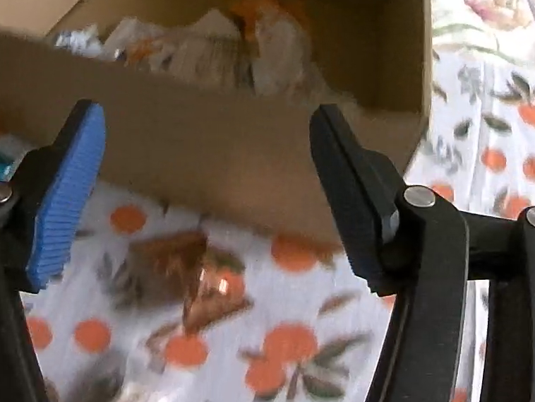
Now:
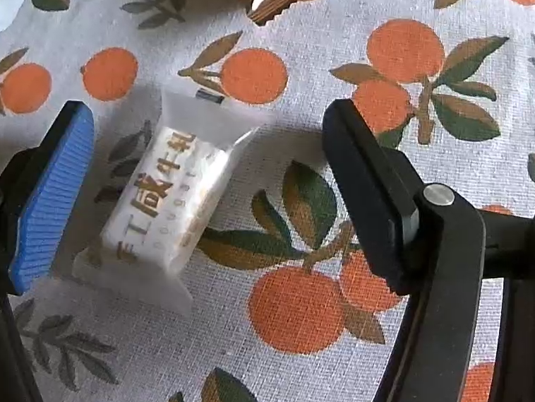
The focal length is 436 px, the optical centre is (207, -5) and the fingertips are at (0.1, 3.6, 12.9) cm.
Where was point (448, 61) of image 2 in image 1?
[319, 349]
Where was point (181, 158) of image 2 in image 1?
out of view
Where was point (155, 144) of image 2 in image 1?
[121, 394]
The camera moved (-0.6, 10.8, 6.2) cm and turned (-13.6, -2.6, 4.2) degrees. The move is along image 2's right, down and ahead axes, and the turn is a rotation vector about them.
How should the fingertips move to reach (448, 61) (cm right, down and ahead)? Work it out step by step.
Match in image 1: (319, 349)
Lens distortion: too large to triangulate
Depth by eye ~ 12.8 cm
Right of the camera ~ 8.0 cm
Down from the camera ~ 2.2 cm
Offset = (right, down, depth) - fingertips = (8.0, 2.2, 12.8) - (0.1, 3.6, 12.9) = (7.9, -1.4, -0.1) cm
Would closing now pinch that exact spot? no
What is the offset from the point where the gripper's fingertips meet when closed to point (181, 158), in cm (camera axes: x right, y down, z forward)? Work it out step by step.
Match in image 1: out of view, so can't triangulate
Depth by eye ~ 10.7 cm
Right of the camera ~ -0.7 cm
Down from the camera ~ 4.2 cm
Offset = (right, down, depth) - fingertips = (-0.7, 4.2, 10.7) - (0.1, 3.6, 12.9) = (-0.8, 0.6, -2.2) cm
Would closing now pinch that exact spot? yes
